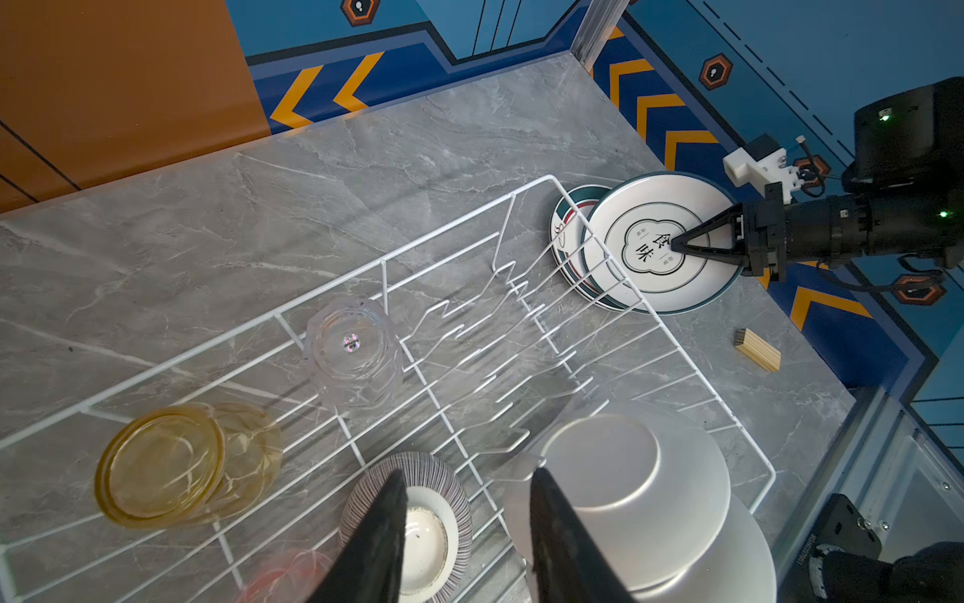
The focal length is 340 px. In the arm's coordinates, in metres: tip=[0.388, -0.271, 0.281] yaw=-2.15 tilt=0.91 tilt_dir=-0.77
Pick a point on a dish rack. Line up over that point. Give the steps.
Dish rack: pixel (517, 357)
Where the gripper would land: (402, 467)
Error right in the picture ≈ 0.124 m
Error up in the picture ≈ 0.108 m
Picture right, in the arm's axes = (cos(yaw), sin(yaw)) = (cos(-2.15), sin(-2.15)) = (-0.547, -0.837)
Picture up, in the arm's axes = (-sin(yaw), cos(yaw)) = (0.837, -0.547)
Move = error right × picture right + error up × picture up = 0.124 × (-0.547, -0.837) + 0.108 × (0.837, -0.547) = (0.023, -0.163) m
New position = tip + move = (0.388, -0.271) + (0.023, -0.163) = (0.411, -0.434) m
Distance to move = √(0.023² + (-0.163)²) = 0.165 m
Already lined up (within 0.02 m)? 0.165 ≥ 0.02, so no
